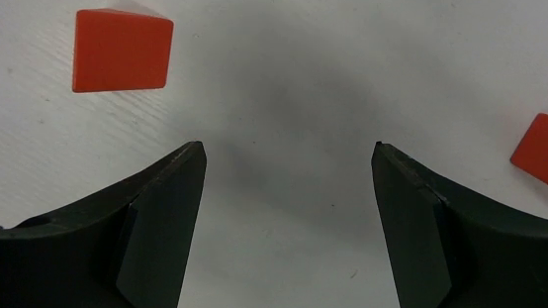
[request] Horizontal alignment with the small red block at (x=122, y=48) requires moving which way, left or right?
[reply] Left.
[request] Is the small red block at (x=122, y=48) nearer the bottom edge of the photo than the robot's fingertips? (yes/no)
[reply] No.
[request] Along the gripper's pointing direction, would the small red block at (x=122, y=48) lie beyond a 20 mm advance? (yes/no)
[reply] Yes.
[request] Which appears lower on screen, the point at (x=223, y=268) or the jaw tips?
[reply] The point at (x=223, y=268).
